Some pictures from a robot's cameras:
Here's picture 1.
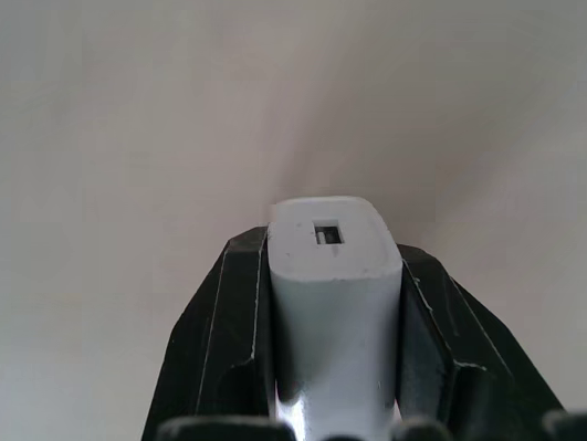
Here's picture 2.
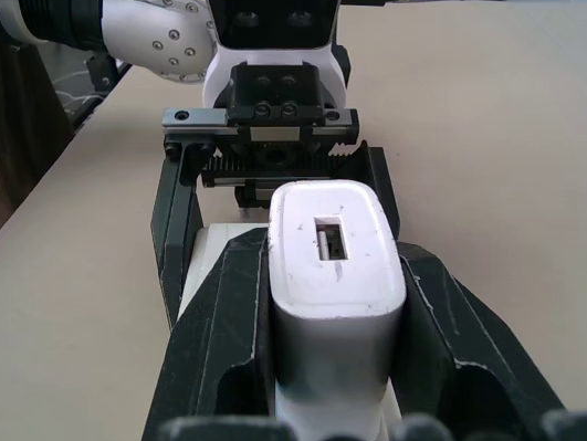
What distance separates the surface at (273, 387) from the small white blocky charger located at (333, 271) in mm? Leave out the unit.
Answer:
22
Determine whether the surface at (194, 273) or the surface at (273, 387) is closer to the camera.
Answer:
surface at (273, 387)
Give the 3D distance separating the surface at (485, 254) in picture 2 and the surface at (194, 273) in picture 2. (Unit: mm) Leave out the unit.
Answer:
153
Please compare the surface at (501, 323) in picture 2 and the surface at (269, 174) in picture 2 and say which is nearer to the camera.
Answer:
surface at (501, 323) in picture 2
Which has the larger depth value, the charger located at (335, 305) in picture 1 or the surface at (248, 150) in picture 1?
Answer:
surface at (248, 150) in picture 1
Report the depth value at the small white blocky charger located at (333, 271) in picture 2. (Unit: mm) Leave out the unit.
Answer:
76
